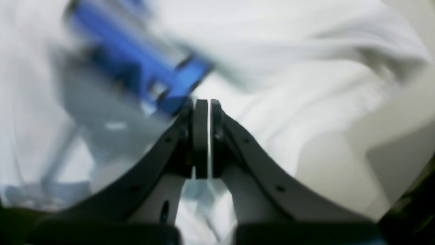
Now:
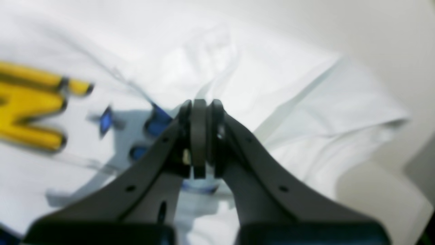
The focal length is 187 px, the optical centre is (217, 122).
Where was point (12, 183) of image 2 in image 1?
out of view
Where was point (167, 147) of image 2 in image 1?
on the gripper
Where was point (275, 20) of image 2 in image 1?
out of view
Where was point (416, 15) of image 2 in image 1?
out of view
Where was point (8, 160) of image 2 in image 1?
out of view
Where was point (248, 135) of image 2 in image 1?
on the gripper
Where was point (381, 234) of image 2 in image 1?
on the gripper
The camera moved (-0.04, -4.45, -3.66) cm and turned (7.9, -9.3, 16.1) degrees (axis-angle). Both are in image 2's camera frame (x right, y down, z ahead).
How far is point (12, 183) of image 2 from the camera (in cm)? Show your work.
Same point in image 1: out of view, so can't triangulate
Estimated depth ≈ 13.3 cm
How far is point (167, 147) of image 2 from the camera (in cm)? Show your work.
Same point in image 1: it moves with the camera, so can't triangulate
Estimated depth ≈ 8.0 cm
